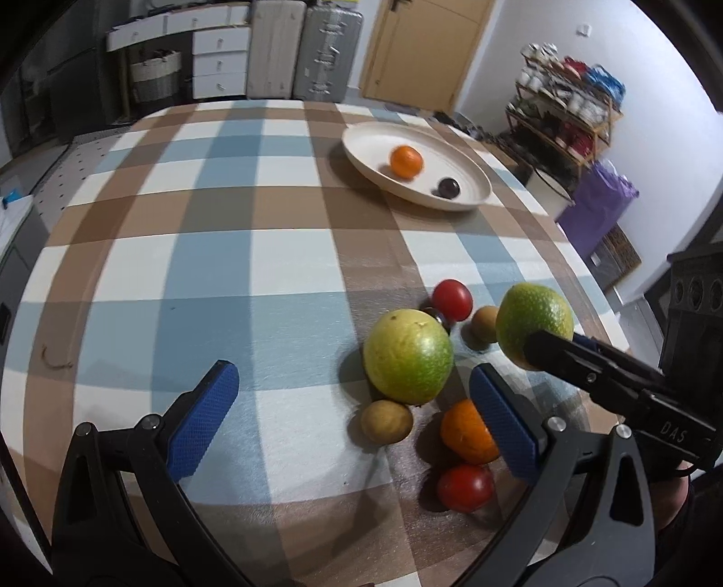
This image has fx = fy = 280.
Find the depth of the wooden door at (x=425, y=50). Report lengths in centimeters. Reply in plain English.
Along the camera's viewing axis, the wooden door at (x=425, y=50) is 163 centimeters out.
Say the depth of pixel (x=450, y=100). Report lengths in centimeters. Reply in plain English.
Pixel (x=450, y=100) is at a depth of 208 centimeters.
Pixel (x=289, y=375) is less than 7.4 centimeters from camera, true? Answer yes or no.
No
Estimate the camera's range to pixel (x=365, y=216). Report lengths in centimeters. Reply in plain English.
Relative to the camera, pixel (x=365, y=216) sits at a depth of 25 centimeters.
